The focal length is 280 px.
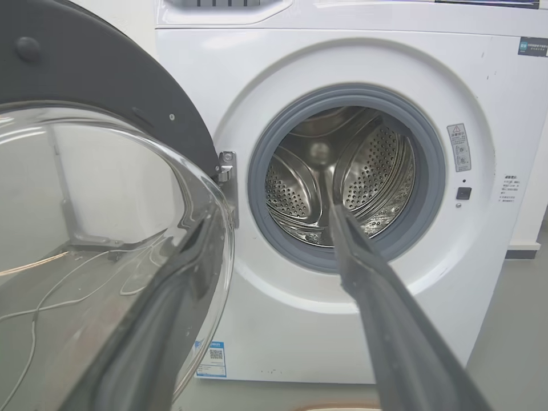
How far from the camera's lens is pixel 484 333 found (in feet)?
2.58

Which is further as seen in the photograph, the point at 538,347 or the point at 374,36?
the point at 538,347

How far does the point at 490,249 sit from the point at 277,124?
44.1cm

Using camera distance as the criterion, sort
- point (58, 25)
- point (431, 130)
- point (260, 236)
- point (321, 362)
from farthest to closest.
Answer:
point (321, 362) → point (260, 236) → point (431, 130) → point (58, 25)

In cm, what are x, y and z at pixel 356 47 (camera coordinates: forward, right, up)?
(40.1, 12.1, 23.3)

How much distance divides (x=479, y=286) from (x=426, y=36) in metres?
0.46

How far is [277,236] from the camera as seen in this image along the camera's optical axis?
530mm

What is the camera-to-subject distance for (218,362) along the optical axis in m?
0.62

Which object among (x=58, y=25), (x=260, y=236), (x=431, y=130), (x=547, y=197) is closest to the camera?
(x=58, y=25)

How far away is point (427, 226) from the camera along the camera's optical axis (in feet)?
1.65

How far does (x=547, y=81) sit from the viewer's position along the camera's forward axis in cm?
38.8

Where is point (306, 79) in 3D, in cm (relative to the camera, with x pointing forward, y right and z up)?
(42.8, 4.9, 19.7)

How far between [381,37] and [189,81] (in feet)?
0.94

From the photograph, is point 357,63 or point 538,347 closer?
point 357,63

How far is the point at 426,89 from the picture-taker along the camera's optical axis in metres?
0.42

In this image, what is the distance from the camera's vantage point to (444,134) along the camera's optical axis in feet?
1.45

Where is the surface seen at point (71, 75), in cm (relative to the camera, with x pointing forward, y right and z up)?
(22.7, -16.8, 10.8)

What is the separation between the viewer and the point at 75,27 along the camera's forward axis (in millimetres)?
221

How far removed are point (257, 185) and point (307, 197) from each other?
41.6 cm

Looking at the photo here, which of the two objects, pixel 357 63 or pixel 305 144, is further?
pixel 305 144

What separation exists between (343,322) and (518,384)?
49.7 centimetres

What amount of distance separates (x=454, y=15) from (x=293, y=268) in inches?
18.88

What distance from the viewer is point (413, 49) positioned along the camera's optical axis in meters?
0.39
